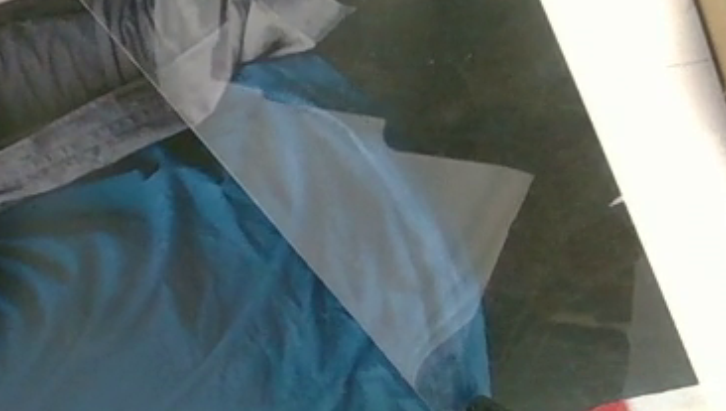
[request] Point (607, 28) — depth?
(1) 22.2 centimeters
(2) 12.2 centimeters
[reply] (2) 12.2 centimeters
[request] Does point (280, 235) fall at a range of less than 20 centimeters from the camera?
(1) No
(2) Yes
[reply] (2) Yes
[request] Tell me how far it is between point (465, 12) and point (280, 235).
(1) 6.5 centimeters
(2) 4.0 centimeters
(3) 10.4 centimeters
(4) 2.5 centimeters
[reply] (2) 4.0 centimeters
